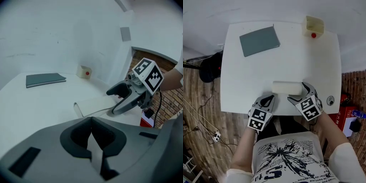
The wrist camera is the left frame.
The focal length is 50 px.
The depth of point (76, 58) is 47 cm.
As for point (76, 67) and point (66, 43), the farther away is point (76, 67).
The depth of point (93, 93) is 30 cm.
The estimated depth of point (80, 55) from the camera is 47 cm.
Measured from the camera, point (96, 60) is 60 cm away.
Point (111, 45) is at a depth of 59 cm.
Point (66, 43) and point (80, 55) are 17 cm apart.
